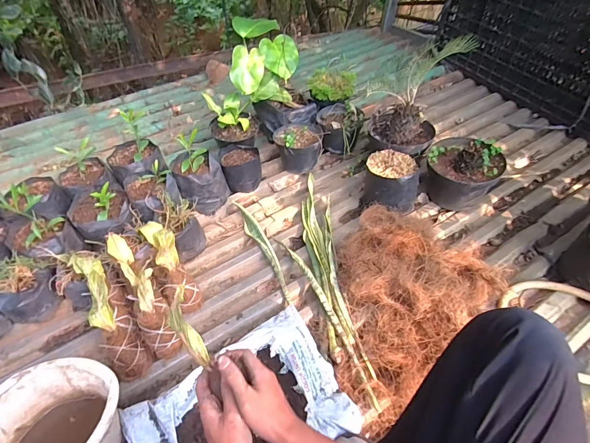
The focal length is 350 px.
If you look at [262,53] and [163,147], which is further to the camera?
[163,147]

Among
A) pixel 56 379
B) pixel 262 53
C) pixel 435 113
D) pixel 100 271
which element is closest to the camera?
pixel 56 379

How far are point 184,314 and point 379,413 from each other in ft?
1.627

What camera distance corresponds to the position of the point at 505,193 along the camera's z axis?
44.08 inches

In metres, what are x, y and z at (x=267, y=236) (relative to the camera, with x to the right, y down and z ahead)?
(-0.085, 0.044, 1.056)

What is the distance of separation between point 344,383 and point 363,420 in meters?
0.077

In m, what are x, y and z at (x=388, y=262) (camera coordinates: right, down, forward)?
(0.225, 0.099, 0.833)

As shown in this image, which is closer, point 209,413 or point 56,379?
point 209,413

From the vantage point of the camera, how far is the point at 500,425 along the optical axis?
39.9 centimetres

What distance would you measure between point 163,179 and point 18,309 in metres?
0.473

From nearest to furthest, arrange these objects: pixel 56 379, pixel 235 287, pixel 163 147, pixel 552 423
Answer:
pixel 552 423 → pixel 56 379 → pixel 235 287 → pixel 163 147

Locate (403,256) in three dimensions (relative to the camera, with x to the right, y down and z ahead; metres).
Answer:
(0.262, 0.084, 0.840)

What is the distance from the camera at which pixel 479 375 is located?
0.418 metres

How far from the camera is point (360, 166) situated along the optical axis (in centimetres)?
121.6

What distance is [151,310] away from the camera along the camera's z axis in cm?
77.6

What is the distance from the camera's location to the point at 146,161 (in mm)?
1062

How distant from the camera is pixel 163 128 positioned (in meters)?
1.428

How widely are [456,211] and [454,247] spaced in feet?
0.970

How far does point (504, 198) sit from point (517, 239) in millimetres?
166

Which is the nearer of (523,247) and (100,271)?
(100,271)

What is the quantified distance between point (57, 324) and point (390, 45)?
75.84 inches

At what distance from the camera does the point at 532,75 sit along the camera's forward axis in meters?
1.398

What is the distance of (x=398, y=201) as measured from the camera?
1020 millimetres
